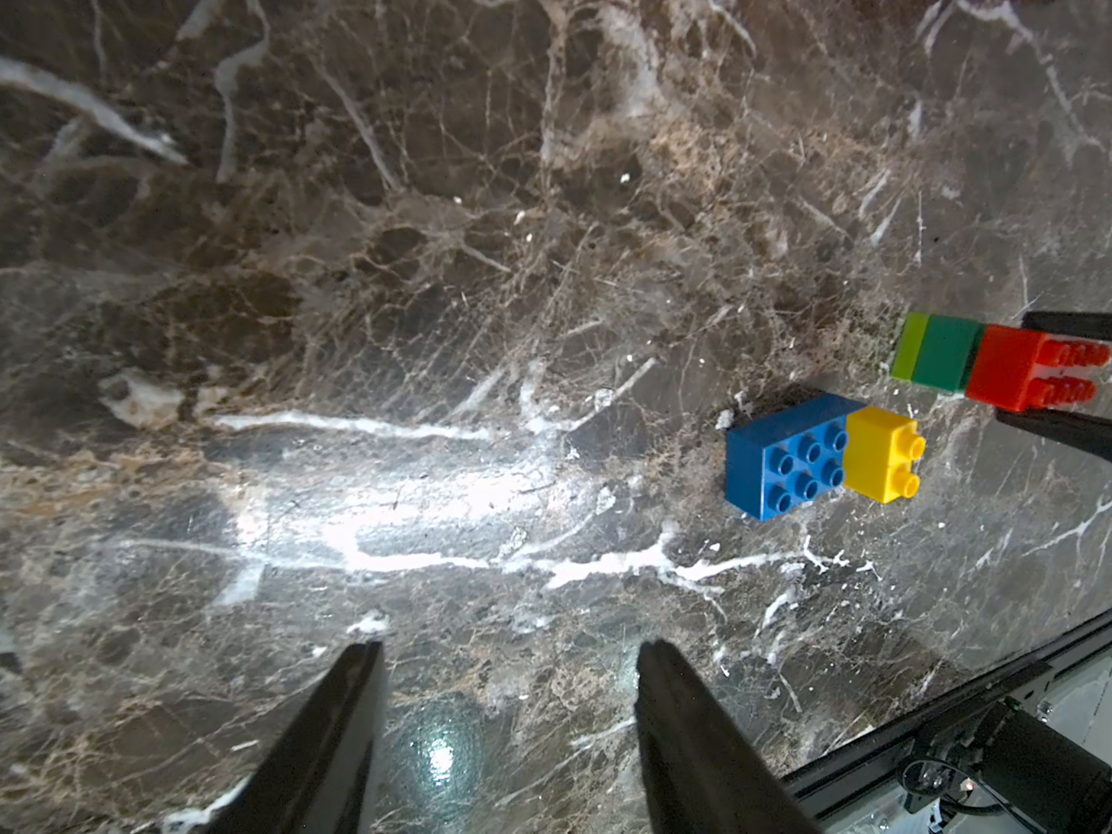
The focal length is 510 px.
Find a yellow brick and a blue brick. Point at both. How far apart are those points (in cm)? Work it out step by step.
Yellow brick: pixel (888, 444), depth ≈ 20.4 cm
Blue brick: pixel (786, 450), depth ≈ 20.7 cm
Difference in the image plane ≈ 3.9 cm
Depth difference = 20.7 - 20.4 = 0.3 cm
Total distance = √(difference in the image plane² + depth difference²) = √(3.9² + 0.3²) = 3.9 cm
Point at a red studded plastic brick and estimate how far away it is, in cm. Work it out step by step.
Location: (1026, 368)
Edge pixels: (974, 362), (1093, 384)
Apparent size = √((1093 - 974)² + (384 - 362)²) = 121 px
Physical size ≈ 5.1 cm
Distance from the camera = focal length · physical size / apparent size = 510 · 5.1 / 121 = 21.5 cm
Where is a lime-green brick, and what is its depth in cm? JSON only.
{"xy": [914, 330], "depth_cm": 25.1}
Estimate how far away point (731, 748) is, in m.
0.069
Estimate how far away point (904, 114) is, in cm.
21.8
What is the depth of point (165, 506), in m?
0.134
